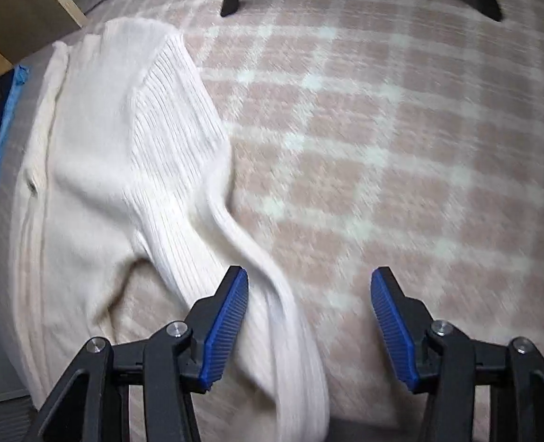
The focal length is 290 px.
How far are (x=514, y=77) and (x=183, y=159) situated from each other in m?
0.211

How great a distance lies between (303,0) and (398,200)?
0.516 ft

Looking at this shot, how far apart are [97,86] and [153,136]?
135 mm

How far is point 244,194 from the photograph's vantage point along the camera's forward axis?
0.542ft

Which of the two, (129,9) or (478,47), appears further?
(129,9)

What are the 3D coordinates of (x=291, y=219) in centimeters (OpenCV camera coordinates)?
(1.0, -0.1, 15.4)

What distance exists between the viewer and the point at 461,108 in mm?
122

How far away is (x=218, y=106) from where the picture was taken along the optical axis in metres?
0.178

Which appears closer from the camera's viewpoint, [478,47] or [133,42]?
[478,47]

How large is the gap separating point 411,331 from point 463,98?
0.412 feet

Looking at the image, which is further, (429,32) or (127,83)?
(127,83)

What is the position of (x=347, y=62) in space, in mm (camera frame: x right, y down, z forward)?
(42, -93, 149)

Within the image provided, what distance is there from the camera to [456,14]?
0.123m

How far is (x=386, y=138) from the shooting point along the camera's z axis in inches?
5.42

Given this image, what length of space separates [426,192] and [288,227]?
0.073 meters

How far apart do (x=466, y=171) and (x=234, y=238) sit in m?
0.121

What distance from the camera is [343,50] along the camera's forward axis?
150mm

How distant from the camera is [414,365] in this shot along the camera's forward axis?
66 mm

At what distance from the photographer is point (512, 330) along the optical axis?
4.04 inches

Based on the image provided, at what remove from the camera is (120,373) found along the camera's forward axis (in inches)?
2.81

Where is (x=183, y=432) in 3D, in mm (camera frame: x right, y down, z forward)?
(-20, 45, 49)
